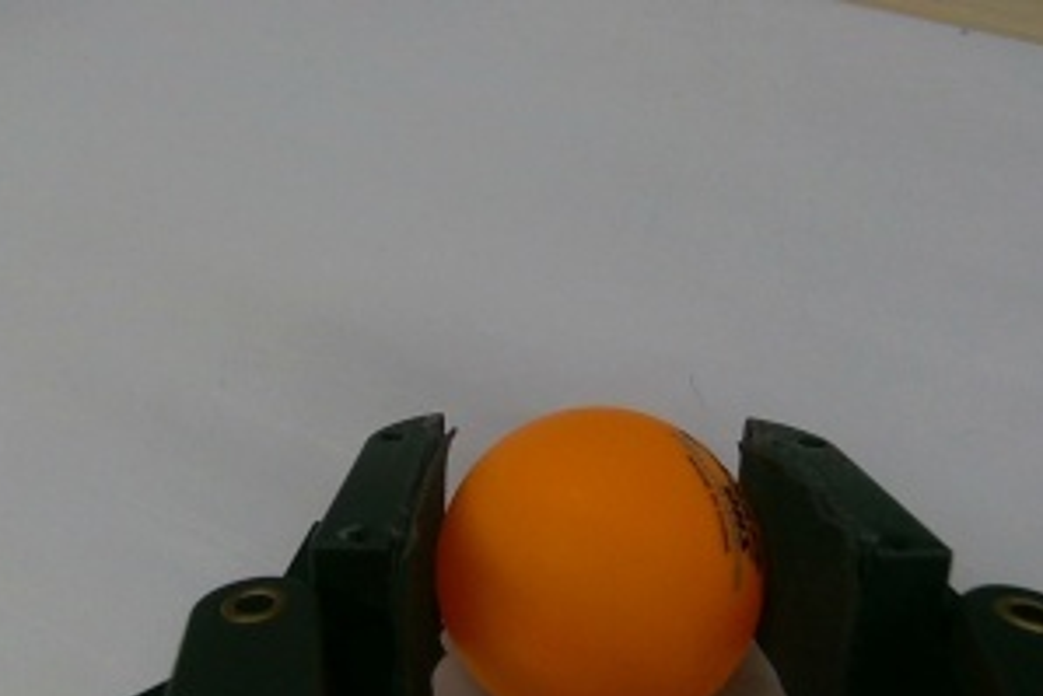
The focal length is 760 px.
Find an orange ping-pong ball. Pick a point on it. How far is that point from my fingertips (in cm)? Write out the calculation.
Where the fingertips would meet: pixel (576, 463), depth: about 11.2 cm
Orange ping-pong ball: pixel (593, 575), depth: about 7.1 cm
Forward = object depth - fingertip depth = 7.1 - 11.2 = -4.1 cm
Right of the fingertips: about -0.2 cm
Down from the fingertips: about 0.8 cm
Distance = sqrt(forward^2 + right^2 + down^2) = sqrt((-4.1)^2 + (-0.2)^2 + 0.8^2) = 4.2 cm
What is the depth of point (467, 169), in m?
0.170
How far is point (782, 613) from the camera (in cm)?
7.9
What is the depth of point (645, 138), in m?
0.176
